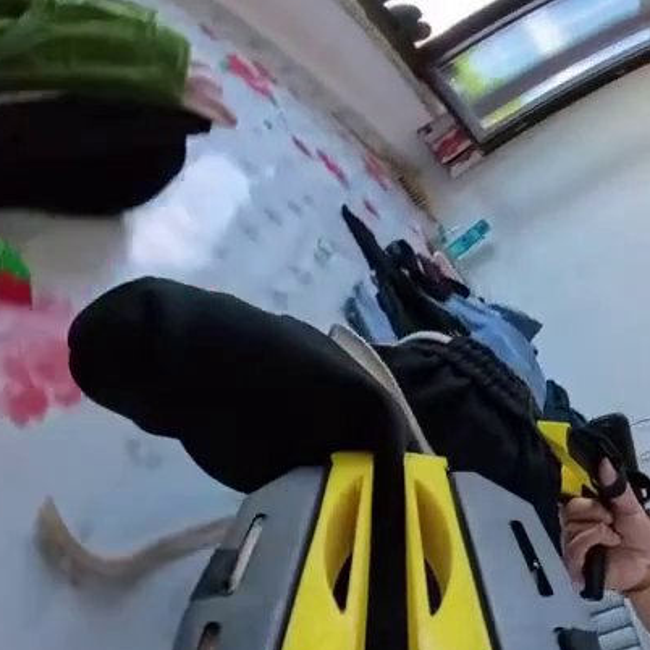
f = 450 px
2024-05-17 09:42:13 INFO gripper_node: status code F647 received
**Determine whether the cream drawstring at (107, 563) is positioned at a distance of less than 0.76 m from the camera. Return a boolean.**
true

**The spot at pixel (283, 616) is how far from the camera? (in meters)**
0.07 m

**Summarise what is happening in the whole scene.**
A yellow and grey gripper is holding a black, sock-like piece of fabric over a pale surface. Other dark, blue and green fabric items lie around it, and a person's hand is holding a yellow and black device on the right. The view is tilted, with a window near the top.

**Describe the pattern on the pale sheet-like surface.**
It has a printed pattern of red and pink flowers on a whitish background.

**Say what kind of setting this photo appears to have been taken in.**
It appears to be an indoor room with a pale wall and a window.

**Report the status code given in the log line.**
F647

